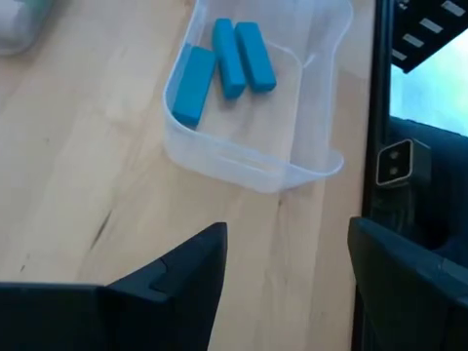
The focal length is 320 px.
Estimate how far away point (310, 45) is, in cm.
37.7
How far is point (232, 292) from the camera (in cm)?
25.6
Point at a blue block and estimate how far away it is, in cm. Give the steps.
Position in the image: (254, 55)
Endpoints: (243, 22), (265, 92)
Size in pixels = sqrt((265 - 243)^2 + (92 - 22)^2) = 73 px
Real size: about 7.8 cm
Distance from the camera = focal length * real size / size in pixels = 320 * 7.8 / 73 = 34.2 cm
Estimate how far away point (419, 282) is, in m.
0.066
